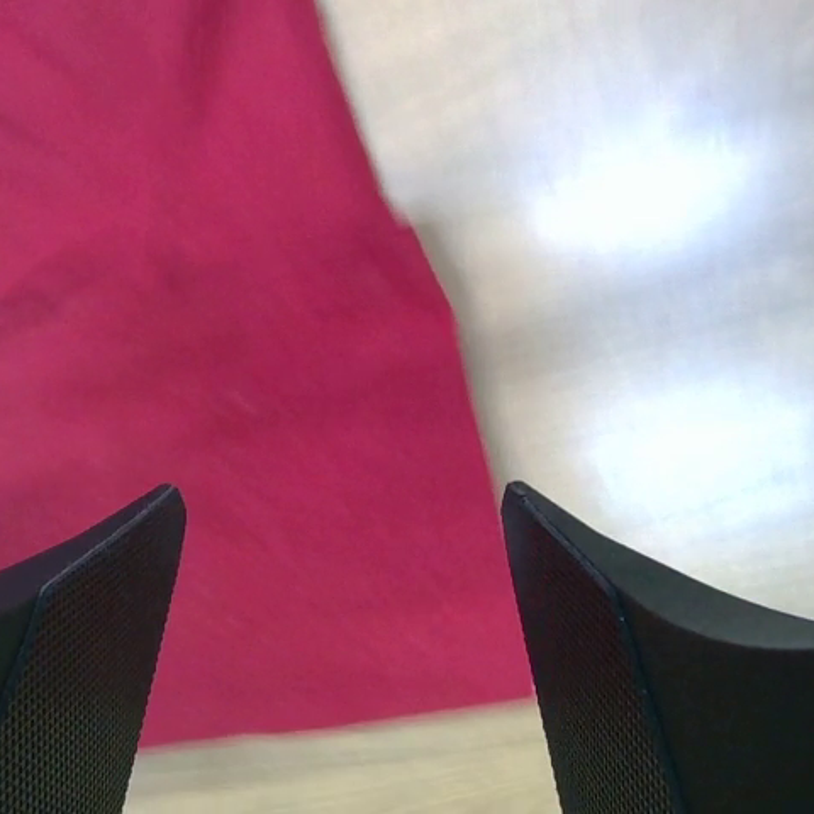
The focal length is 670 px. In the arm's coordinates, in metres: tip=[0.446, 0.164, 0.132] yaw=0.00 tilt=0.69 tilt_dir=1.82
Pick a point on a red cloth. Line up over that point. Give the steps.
Red cloth: pixel (117, 267)
Spot straight below the gripper: (408, 403)
Gap right in the picture ≈ -0.118 m
Gap up in the picture ≈ 0.054 m
Picture right, in the arm's axes = (cos(yaw), sin(yaw)) = (cos(0.00), sin(0.00)) = (1.000, 0.000)
Picture up, in the arm's axes = (-sin(yaw), cos(yaw)) = (0.000, 1.000)
Move = gap right × picture right + gap up × picture up = -0.118 × (1.000, 0.000) + 0.054 × (0.000, 1.000) = (-0.118, 0.054) m
New position = tip + move = (0.446, 0.164) + (-0.118, 0.054) = (0.328, 0.218) m
Distance to move = √((-0.118)² + 0.054²) = 0.130 m
Already lined up (within 0.02 m)? 0.130 ≥ 0.02, so no
